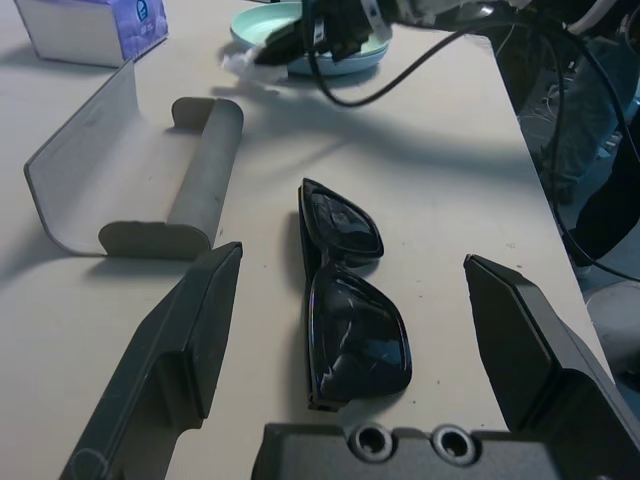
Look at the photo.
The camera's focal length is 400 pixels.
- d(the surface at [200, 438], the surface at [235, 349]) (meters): 0.046
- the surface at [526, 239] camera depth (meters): 0.291
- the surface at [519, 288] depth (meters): 0.098
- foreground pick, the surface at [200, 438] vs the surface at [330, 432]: surface at [330, 432]
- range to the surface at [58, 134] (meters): 0.233
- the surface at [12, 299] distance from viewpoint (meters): 0.219
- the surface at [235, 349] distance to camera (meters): 0.209
